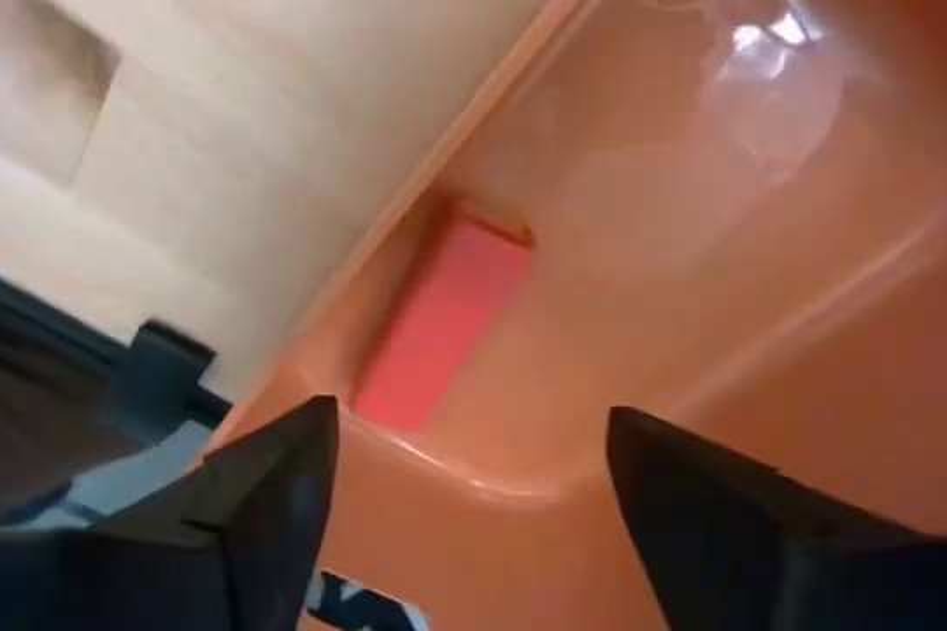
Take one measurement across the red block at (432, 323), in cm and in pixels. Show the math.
Physical size ≈ 2.3 cm
Edges: (404, 304), (471, 350)
Size in pixels = sqrt((471 - 404)^2 + (350 - 304)^2) = 81 px
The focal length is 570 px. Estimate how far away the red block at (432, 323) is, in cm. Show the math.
Distance = focal length * physical size / size in pixels = 570 * 2.3 / 81 = 16.2 cm
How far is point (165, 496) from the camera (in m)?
0.066
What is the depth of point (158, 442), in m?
0.214
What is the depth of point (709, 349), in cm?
17.0
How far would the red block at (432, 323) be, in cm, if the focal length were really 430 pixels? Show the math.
Distance = focal length * physical size / size in pixels = 430 * 2.3 / 81 = 12.2 cm
